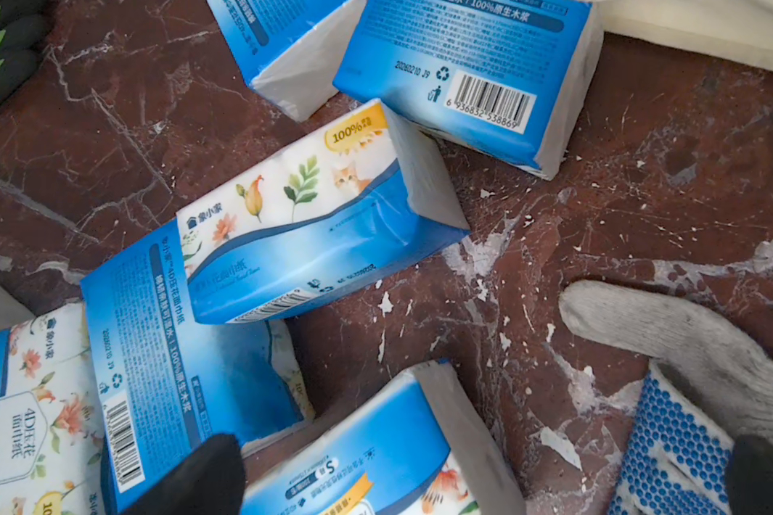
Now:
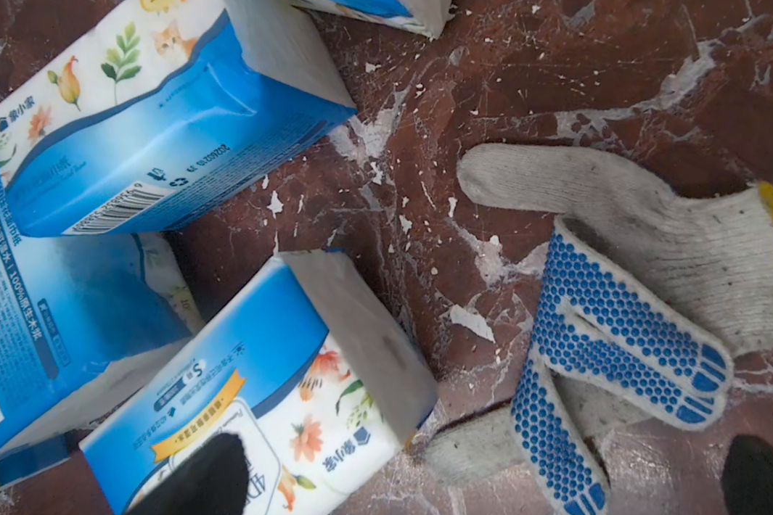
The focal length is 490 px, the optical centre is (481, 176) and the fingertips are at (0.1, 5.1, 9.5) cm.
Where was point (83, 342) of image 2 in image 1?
[226, 420]
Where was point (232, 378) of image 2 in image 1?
[361, 481]
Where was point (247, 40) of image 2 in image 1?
[411, 185]
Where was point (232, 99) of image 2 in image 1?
[390, 231]
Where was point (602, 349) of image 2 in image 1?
[691, 499]
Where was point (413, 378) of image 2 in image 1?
[510, 498]
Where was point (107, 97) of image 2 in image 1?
[285, 215]
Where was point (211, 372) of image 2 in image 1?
[342, 471]
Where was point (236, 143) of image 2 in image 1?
[381, 264]
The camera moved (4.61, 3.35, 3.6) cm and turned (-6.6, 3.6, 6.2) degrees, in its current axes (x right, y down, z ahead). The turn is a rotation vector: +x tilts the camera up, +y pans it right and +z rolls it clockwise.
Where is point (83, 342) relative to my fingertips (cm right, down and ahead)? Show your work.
Same point in image 1: (226, 420)
Lens distortion: small
Without the rotation = (226, 420) rotated by (6.6, -3.6, -6.2) degrees = (225, 386)
Shift in x = 225 - 83 = 142 px
Pixels from centre = 225 - 481 = -256 px
Depth = (focal length * move right - pixels from centre * move ahead) / shift = (490 * 4.61 - (-256) * 3.6) / 142 = (2258.9 - (-921.6)) / 142 = 3180.5 / 142 = 22.4 cm
Right of the camera ~ -18.2 cm
Down from the camera ~ 7.1 cm
Offset = (right, down, depth) - fingertips = (-18.2, 7.1, 22.4) - (0.1, 5.1, 9.5) = (-18.3, 2.0, 12.9) cm
If I closed now, would that point be between the fingertips? no
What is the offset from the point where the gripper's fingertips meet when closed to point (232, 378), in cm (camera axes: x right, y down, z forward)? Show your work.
Same point in image 1: (361, 481)
Lens distortion: small
Without the rotation = (361, 481) rotated by (6.6, -3.6, -6.2) degrees = (366, 423)
Shift in x = 366 - 232 = 134 px
Pixels from centre = 366 - 481 = -115 px
Depth = (focal length * move right - pixels from centre * move ahead) / shift = (490 * 4.61 - (-115) * 3.6) / 134 = (2258.9 - (-414)) / 134 = 2672.9 / 134 = 19.9 cm
Right of the camera ~ -10.1 cm
Down from the camera ~ 7.7 cm
Offset = (right, down, depth) - fingertips = (-10.1, 7.7, 19.9) - (0.1, 5.1, 9.5) = (-10.2, 2.6, 10.4) cm
If I closed now, would that point be between the fingertips? no
